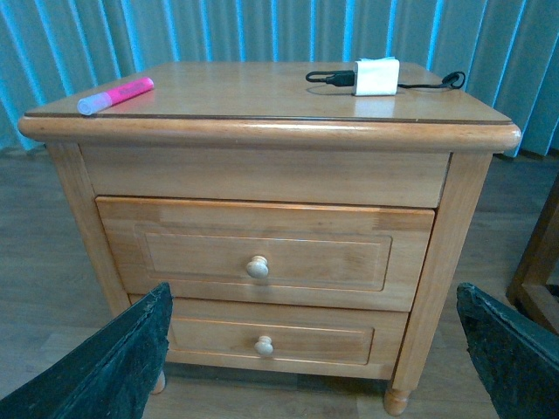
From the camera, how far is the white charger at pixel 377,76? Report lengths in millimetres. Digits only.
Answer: 376
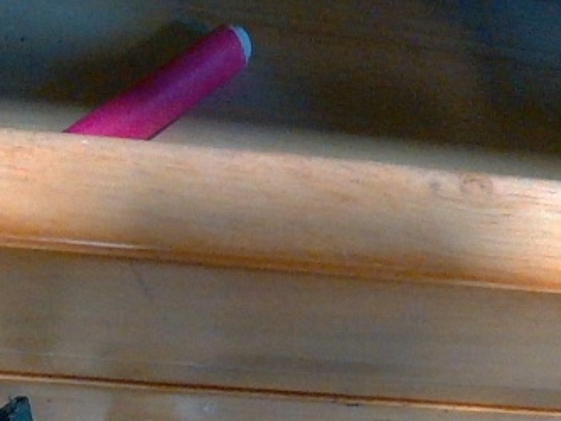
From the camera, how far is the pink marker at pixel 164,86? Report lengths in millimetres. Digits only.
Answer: 189
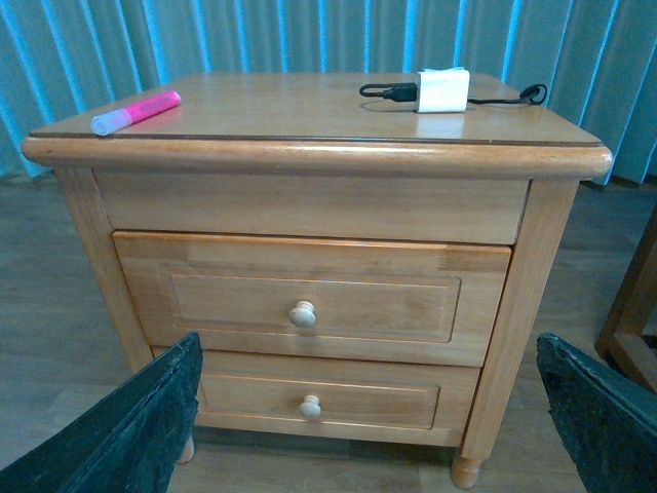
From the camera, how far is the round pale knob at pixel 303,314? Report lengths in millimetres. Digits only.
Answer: 391
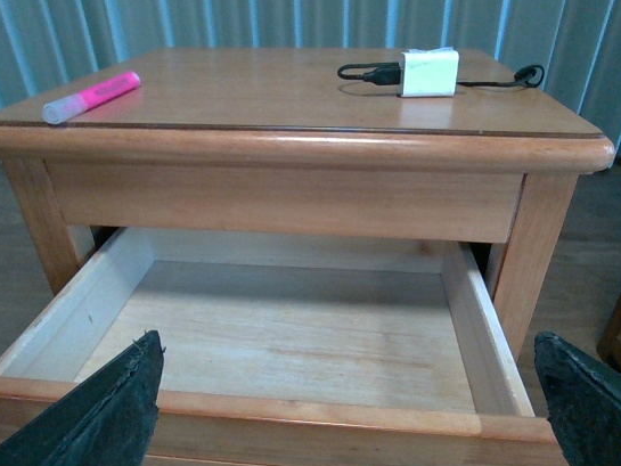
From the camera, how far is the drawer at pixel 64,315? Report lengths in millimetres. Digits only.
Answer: 359
